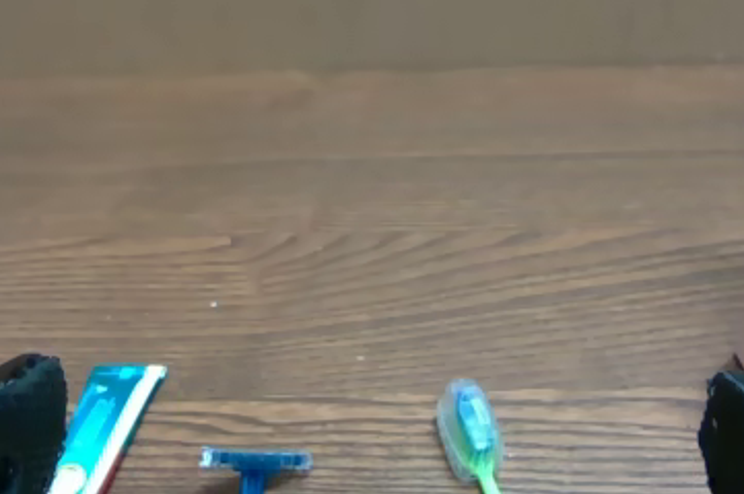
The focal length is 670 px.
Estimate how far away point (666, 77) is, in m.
0.590
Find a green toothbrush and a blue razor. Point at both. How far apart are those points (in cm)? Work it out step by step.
Green toothbrush: at (464, 416), depth ~ 26.0 cm
Blue razor: at (258, 466), depth ~ 25.3 cm
Offset in the image plane ~ 8.1 cm
Depth offset = 26.0 - 25.3 = 0.7 cm
Distance = sqrt(offset in the image plane**2 + depth offset**2) = sqrt(8.1**2 + 0.7**2) = 8.1 cm
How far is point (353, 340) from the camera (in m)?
0.326
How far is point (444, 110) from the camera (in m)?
0.541
